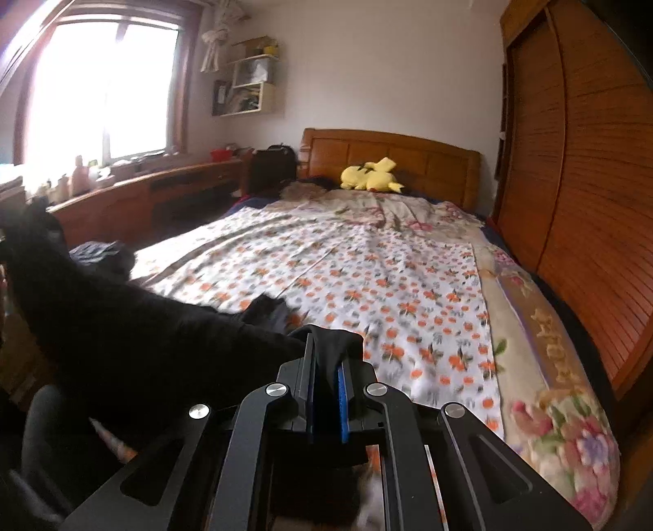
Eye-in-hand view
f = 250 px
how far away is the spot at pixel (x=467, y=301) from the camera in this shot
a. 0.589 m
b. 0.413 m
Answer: a
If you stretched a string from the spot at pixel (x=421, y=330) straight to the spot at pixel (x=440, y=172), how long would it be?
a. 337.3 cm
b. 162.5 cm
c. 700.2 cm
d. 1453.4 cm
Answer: b
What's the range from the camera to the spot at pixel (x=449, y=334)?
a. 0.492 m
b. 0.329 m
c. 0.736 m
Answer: a
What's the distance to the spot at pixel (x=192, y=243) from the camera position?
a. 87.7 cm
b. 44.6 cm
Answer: a
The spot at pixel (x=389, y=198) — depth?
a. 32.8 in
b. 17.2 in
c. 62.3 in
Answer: c
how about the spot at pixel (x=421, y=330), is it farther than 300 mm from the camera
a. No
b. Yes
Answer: b
